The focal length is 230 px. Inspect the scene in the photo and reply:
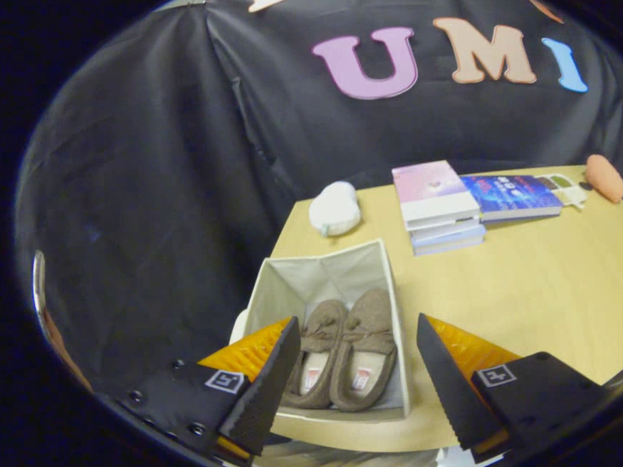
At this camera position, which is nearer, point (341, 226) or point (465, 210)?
point (465, 210)

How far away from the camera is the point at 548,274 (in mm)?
265

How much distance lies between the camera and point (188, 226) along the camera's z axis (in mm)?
581

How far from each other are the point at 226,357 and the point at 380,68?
0.857 metres

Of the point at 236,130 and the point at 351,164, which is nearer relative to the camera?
the point at 236,130

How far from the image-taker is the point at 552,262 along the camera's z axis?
0.903 feet

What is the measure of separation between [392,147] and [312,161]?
31.7cm

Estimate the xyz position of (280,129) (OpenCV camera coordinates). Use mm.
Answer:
(-134, -445, 798)

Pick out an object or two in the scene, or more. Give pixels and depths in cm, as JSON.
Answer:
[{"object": "white pouch", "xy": [334, 208], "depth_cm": 58.3}, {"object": "blue book", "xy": [511, 196], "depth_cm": 39.1}, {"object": "cream fabric storage box", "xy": [326, 273], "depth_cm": 36.0}, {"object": "light wooden table", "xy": [540, 283], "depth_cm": 26.5}]

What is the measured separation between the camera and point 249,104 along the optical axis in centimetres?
72.8

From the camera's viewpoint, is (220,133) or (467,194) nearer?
(467,194)

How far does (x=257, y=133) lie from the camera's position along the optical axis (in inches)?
31.76

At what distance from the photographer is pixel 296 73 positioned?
2.092 feet

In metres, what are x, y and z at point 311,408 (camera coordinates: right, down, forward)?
(-0.019, 0.275, 0.236)

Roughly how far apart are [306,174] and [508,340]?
906 millimetres

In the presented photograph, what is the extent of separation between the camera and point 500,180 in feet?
1.485

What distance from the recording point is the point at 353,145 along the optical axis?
80.0cm

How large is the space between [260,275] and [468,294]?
1.193 feet
